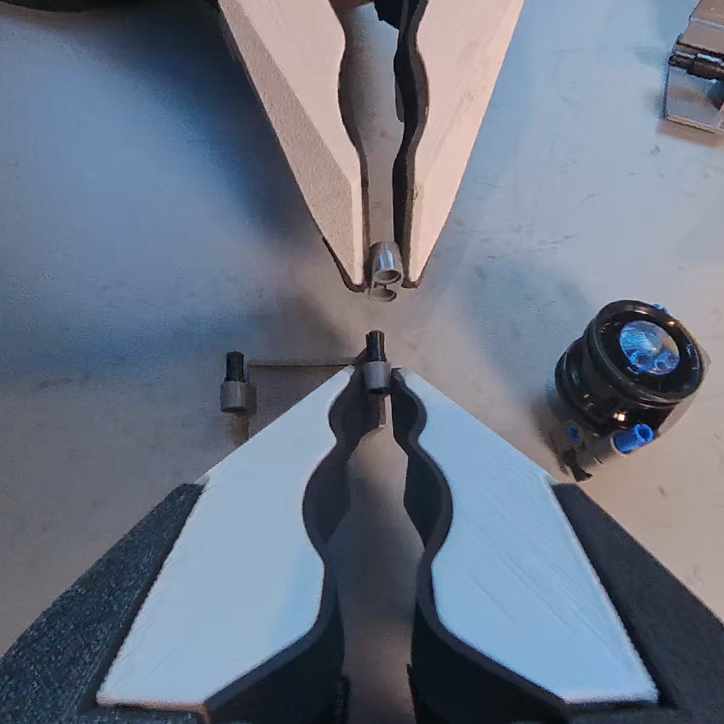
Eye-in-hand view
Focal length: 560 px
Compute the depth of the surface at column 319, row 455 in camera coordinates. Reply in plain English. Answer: I'd estimate 10.1 cm.
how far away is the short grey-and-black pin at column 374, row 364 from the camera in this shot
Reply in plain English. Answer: 14.5 cm.
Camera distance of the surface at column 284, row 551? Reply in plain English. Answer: The surface at column 284, row 551 sits about 8.0 cm away.
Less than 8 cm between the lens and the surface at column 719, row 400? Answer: no
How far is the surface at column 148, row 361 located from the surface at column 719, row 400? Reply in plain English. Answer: roughly 17.5 cm
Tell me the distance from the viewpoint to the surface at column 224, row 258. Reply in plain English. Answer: It's roughly 18.6 cm from the lens.
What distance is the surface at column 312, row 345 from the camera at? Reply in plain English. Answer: Around 17.4 cm.
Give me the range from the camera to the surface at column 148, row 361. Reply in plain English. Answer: Depth: 17.0 cm.
